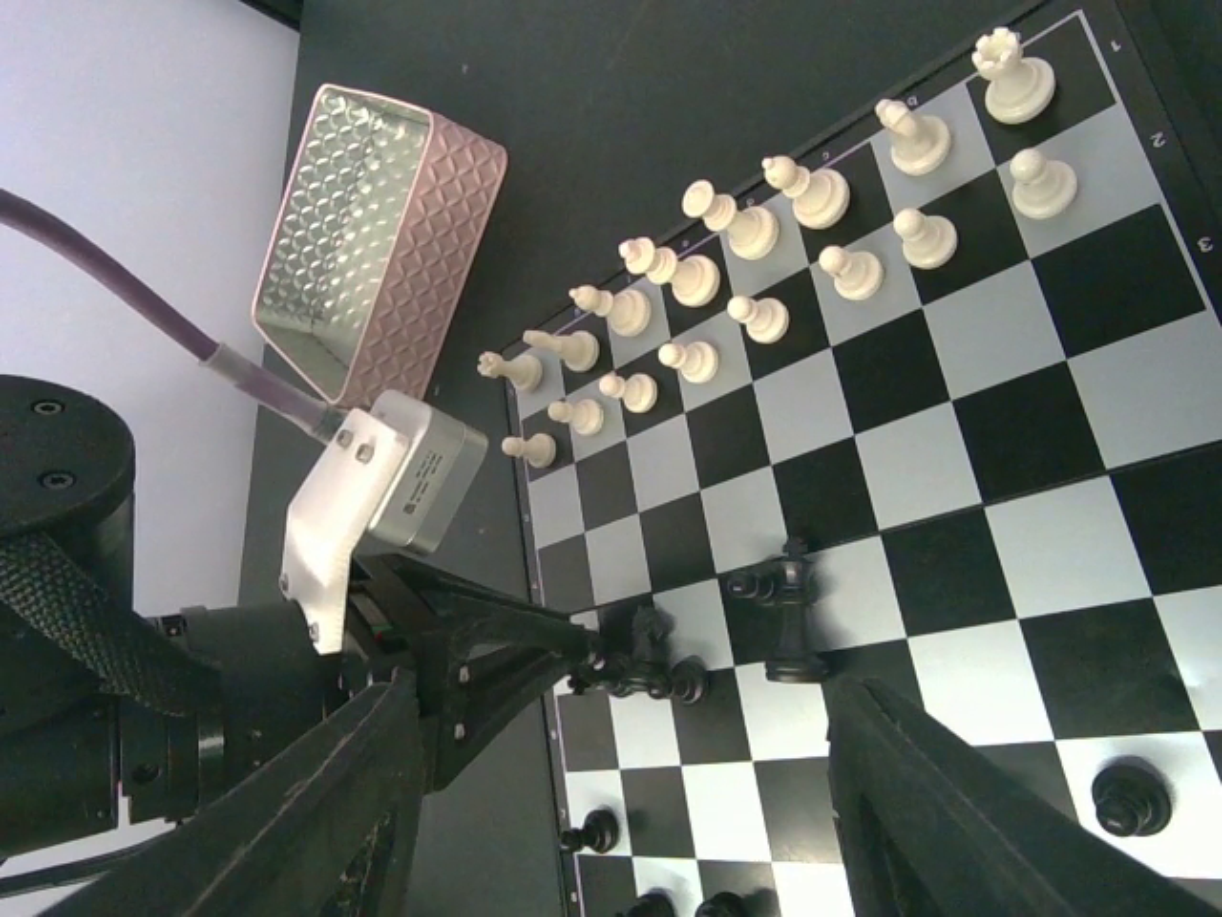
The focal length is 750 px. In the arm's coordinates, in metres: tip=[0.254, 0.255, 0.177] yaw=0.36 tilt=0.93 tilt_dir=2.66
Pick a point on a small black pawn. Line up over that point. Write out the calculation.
Small black pawn: at (1131, 797)
Where the gripper would land: (995, 655)
Gap right in the picture ≈ 0.028 m
Gap up in the picture ≈ -0.032 m
Picture right, in the arm's axes = (cos(yaw), sin(yaw)) = (cos(0.36), sin(0.36)) = (0.936, 0.352)
Picture up, in the arm's axes = (-sin(yaw), cos(yaw)) = (-0.352, 0.936)
Move = gap right × picture right + gap up × picture up = 0.028 × (0.936, 0.352) + (-0.032) × (-0.352, 0.936) = (0.037, -0.020) m
Goal = tip + move = (0.254, 0.255) + (0.037, -0.020) = (0.291, 0.235) m
Distance to move = √(0.037² + (-0.020)²) = 0.042 m
Already lined up (within 0.02 m)? 0.042 ≥ 0.02, so no
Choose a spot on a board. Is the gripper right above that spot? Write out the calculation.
Board: at (986, 438)
Where the gripper would land: (995, 655)
Gap right in the picture ≈ 0.003 m
Gap up in the picture ≈ 0.060 m
Picture right, in the arm's axes = (cos(yaw), sin(yaw)) = (cos(0.36), sin(0.36)) = (0.936, 0.352)
Picture up, in the arm's axes = (-sin(yaw), cos(yaw)) = (-0.352, 0.936)
Move = gap right × picture right + gap up × picture up = 0.003 × (0.936, 0.352) + 0.060 × (-0.352, 0.936) = (-0.018, 0.057) m
Goal = tip + move = (0.254, 0.255) + (-0.018, 0.057) = (0.236, 0.312) m
Distance to move = √((-0.018)² + 0.057²) = 0.060 m
Lined up (within 0.02 m)? 0.060 ≥ 0.02, so no
